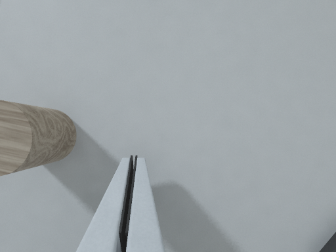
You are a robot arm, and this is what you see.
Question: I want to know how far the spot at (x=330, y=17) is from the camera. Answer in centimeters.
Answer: ~10.5 cm

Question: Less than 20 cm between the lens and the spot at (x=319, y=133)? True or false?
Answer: true

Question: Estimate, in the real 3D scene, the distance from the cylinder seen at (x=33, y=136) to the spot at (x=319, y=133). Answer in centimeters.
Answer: ~11.0 cm

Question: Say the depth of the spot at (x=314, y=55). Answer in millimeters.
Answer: ~105 mm

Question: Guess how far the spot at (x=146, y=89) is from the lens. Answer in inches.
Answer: ~4.2 in

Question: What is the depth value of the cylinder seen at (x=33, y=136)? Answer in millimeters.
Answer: ~74 mm

